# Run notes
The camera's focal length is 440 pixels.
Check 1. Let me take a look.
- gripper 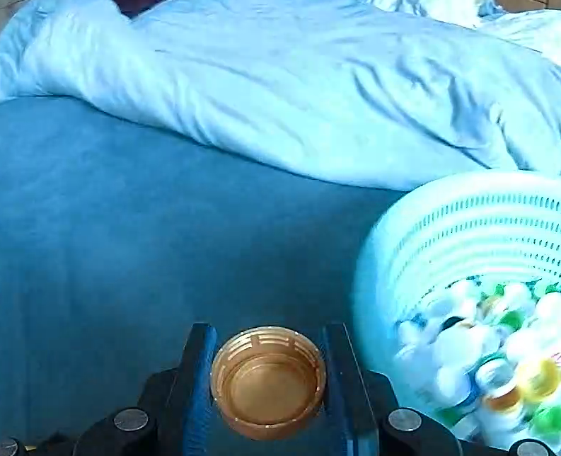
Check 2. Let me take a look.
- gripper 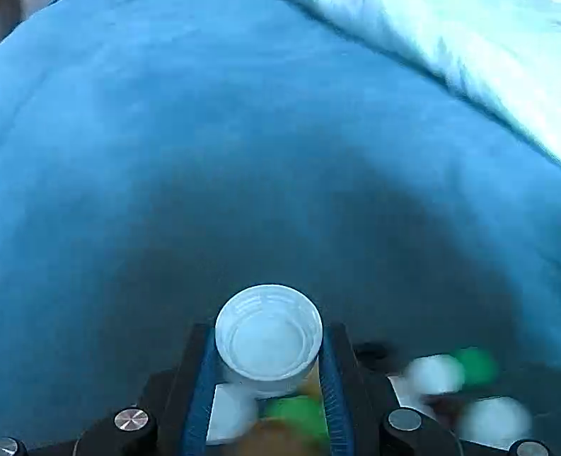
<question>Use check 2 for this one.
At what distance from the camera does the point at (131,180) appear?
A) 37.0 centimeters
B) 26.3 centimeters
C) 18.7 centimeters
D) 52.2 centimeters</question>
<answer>A</answer>
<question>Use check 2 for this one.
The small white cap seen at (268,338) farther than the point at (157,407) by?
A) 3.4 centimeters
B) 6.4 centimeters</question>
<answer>A</answer>
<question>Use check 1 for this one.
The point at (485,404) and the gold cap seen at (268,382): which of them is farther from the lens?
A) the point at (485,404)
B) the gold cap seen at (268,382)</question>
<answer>A</answer>
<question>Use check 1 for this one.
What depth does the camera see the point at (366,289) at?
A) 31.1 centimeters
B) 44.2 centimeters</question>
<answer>A</answer>
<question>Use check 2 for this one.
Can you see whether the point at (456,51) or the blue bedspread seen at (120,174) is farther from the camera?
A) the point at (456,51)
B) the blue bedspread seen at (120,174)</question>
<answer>A</answer>
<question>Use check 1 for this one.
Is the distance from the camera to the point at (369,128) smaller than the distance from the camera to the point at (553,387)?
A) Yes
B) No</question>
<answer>B</answer>
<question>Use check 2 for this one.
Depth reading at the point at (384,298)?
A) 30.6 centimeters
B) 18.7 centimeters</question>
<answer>A</answer>
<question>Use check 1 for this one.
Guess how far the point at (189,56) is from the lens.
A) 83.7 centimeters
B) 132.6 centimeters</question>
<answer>A</answer>
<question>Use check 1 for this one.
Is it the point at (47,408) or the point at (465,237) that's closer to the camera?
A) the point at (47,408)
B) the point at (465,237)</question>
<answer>A</answer>
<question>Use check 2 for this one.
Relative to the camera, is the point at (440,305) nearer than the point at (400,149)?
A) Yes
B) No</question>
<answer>A</answer>
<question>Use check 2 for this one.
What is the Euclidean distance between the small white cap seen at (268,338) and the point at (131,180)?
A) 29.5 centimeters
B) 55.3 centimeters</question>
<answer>A</answer>
